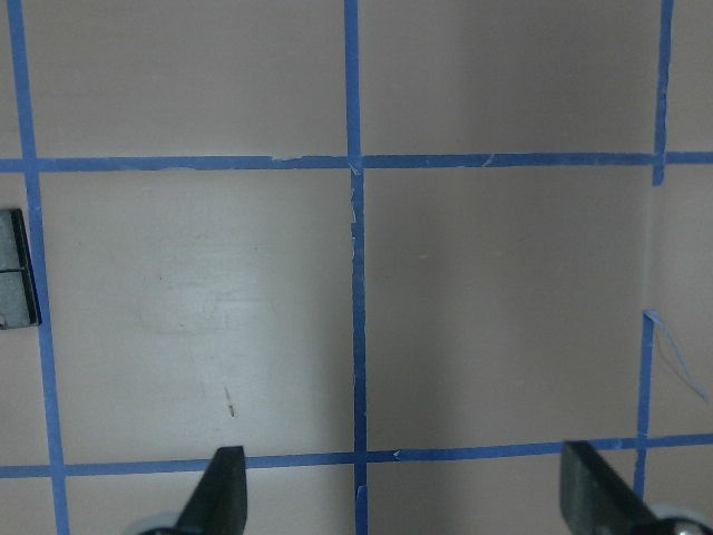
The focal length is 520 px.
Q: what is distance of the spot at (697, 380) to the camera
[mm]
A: 438
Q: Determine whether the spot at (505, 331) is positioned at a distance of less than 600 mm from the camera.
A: Yep
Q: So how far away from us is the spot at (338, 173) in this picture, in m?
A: 0.396
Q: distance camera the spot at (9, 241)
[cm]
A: 37.6
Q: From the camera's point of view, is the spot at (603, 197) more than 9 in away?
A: Yep
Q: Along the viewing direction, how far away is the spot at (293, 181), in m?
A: 0.395
